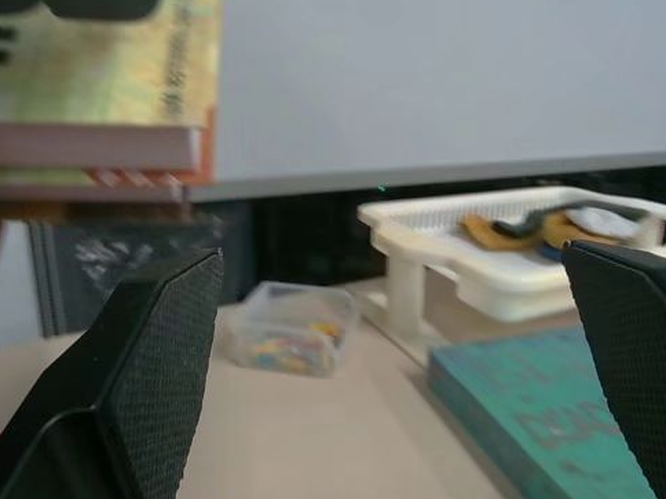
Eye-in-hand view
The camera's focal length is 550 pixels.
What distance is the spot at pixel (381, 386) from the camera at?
45.0 centimeters
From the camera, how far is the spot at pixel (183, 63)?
18.1 centimeters
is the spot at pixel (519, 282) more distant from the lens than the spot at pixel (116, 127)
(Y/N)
Y
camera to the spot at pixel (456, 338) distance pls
52.1 centimeters
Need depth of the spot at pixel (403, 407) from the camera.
42.1 centimeters
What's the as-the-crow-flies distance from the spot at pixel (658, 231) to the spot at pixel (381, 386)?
40.9 centimeters
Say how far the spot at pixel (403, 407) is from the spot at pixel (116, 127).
32.3 centimeters
